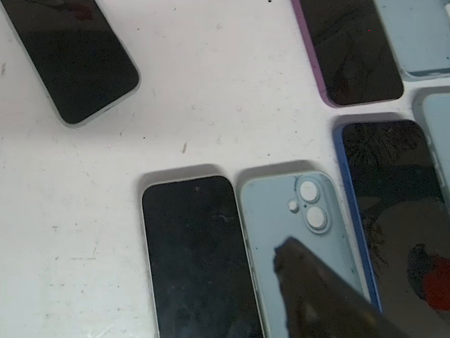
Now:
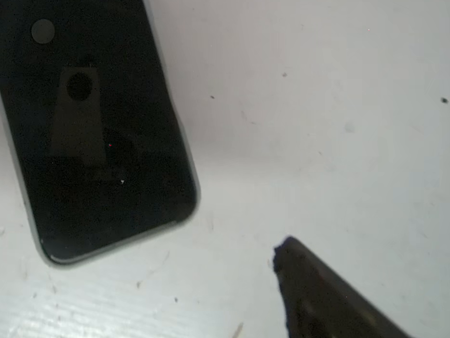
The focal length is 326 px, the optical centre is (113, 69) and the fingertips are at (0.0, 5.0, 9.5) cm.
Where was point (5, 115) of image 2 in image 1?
[31, 60]
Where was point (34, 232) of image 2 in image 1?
[56, 112]
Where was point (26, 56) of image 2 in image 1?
[33, 26]
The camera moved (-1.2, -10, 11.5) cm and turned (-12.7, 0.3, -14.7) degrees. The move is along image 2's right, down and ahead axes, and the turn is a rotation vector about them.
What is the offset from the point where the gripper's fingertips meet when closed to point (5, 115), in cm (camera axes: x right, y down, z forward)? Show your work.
Match in image 1: (31, 60)
Lens distortion: small
Corrected for the turn = (31, 60) rotated by (12.7, -0.3, 14.7) degrees = (41, -35)
Shift in y = -35 - 115 = -150 px
Pixels from centre = -35 - 69 = -104 px
Depth = (focal length * move down - pixels from centre * move ahead) / shift = (326 * (-10) - (-104) * 11.5) / (-150) = (-3260 - (-1196)) / (-150) = -2064 / (-150) = 13.8 cm
Right of the camera = (x - centre x) * depth / focal length = (5 - 113) * 13.8 / 326 = -4.6 cm
Down from the camera = (y - centre y) * depth / focal length = (115 - 69) * 13.8 / 326 = 1.9 cm
From the fingertips = (right, down, depth) - fingertips = (-4.6, 1.9, 13.8) - (0.0, 5.0, 9.5) = (-4.6, -3.1, 4.3) cm
Would the fingertips close on that exact spot? no
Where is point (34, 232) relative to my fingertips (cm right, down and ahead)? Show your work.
Match in image 1: (56, 112)
Lens distortion: small
Corrected for the turn = (56, 112) rotated by (12.7, -0.3, 14.7) degrees = (54, 24)
Shift in y = 24 - 232 = -208 px
Pixels from centre = 24 - 69 = -45 px
Depth = (focal length * move down - pixels from centre * move ahead) / shift = (326 * (-10) - (-45) * 11.5) / (-208) = (-3260 - (-517.5)) / (-208) = -2742.5 / (-208) = 13.2 cm
Right of the camera ~ -3.2 cm
Down from the camera ~ 6.2 cm
From the fingertips = (right, down, depth) - fingertips = (-3.2, 6.2, 13.2) - (0.0, 5.0, 9.5) = (-3.2, 1.2, 3.7) cm
Would the fingertips close on that exact spot? no
